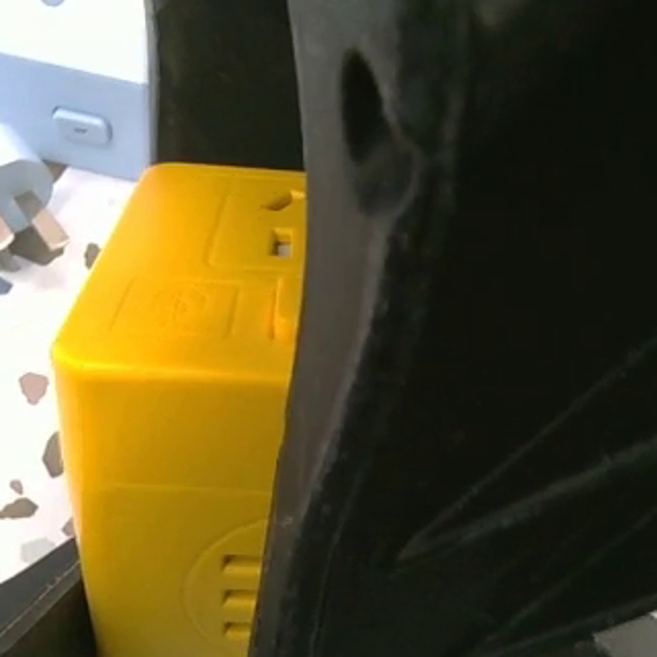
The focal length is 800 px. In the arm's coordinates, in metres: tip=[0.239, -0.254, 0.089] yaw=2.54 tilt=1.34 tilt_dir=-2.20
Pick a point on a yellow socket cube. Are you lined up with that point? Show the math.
Yellow socket cube: at (179, 453)
Where the gripper would land if lowered vertically: (287, 623)
Error right in the picture ≈ -0.019 m
Error up in the picture ≈ -0.013 m (measured parallel to the ground, though from here the point appears above the landing spot)
Picture right, in the arm's axes = (cos(yaw), sin(yaw)) = (cos(2.54), sin(2.54)) = (-0.824, 0.566)
Picture up, in the arm's axes = (-sin(yaw), cos(yaw)) = (-0.566, -0.824)
Move = error right × picture right + error up × picture up = -0.019 × (-0.824, 0.566) + (-0.013) × (-0.566, -0.824) = (0.023, 0.000) m
Goal = tip + move = (0.239, -0.254) + (0.023, 0.000) = (0.262, -0.254) m
Distance to move = √(0.023² + 0.000²) = 0.023 m
Lined up (within 0.02 m)? 0.023 ≥ 0.02, so no
